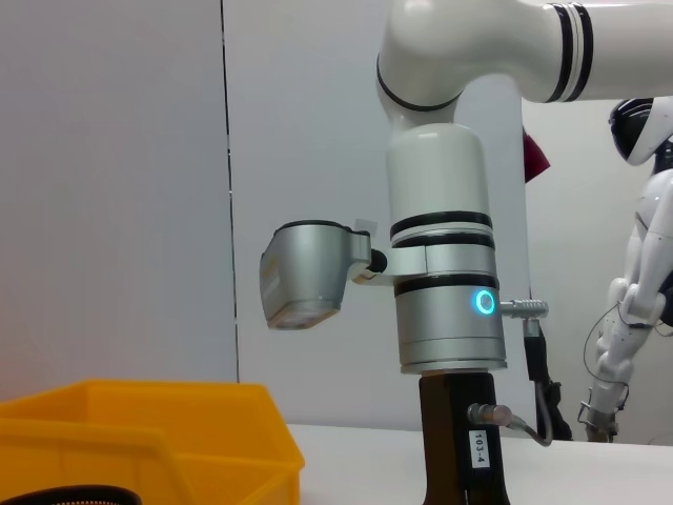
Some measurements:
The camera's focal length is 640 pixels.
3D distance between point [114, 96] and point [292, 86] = 26.8 cm
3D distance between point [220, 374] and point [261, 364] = 5.9 cm
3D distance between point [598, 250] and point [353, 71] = 185.0 cm
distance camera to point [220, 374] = 88.7 cm
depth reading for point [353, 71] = 86.1 cm
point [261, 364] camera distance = 90.6 cm
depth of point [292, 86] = 88.5 cm
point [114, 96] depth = 69.7 cm
